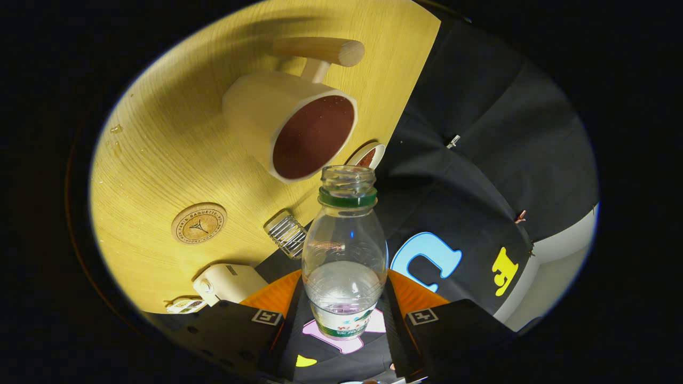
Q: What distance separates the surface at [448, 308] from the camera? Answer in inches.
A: 2.5
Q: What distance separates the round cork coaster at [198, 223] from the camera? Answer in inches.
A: 7.2
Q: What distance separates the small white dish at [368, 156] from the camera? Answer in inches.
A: 19.8
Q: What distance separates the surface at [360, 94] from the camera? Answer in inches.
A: 10.4
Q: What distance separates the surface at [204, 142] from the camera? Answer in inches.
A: 5.0
